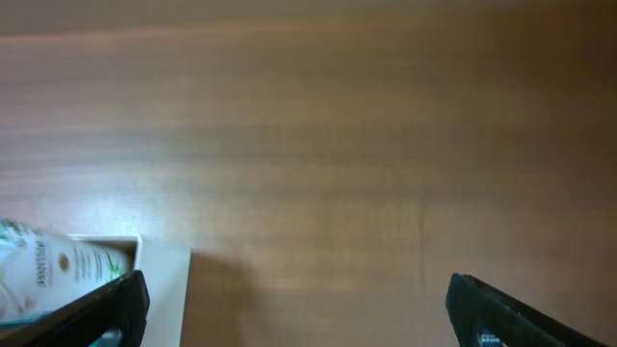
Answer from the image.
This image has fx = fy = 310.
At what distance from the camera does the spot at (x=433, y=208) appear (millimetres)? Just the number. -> 353
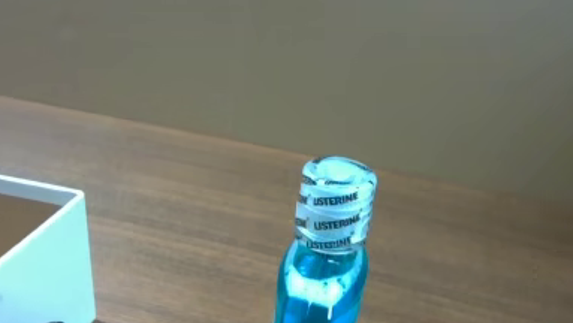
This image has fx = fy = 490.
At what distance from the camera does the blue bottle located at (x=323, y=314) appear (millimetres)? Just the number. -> 196
